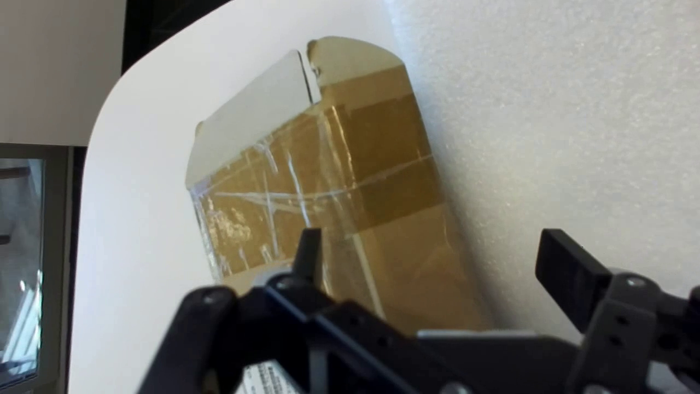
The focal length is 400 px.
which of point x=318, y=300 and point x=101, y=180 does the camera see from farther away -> point x=101, y=180
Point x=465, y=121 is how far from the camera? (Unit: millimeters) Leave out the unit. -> 193
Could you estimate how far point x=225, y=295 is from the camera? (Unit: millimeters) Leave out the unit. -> 107
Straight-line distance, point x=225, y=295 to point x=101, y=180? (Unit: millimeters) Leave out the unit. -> 313
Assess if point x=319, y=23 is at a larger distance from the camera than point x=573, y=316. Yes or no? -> Yes.
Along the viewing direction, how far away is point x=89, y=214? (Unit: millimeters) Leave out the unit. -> 368
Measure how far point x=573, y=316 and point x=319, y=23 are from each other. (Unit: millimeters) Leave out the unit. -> 194
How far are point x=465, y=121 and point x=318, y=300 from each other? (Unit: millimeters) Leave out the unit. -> 126
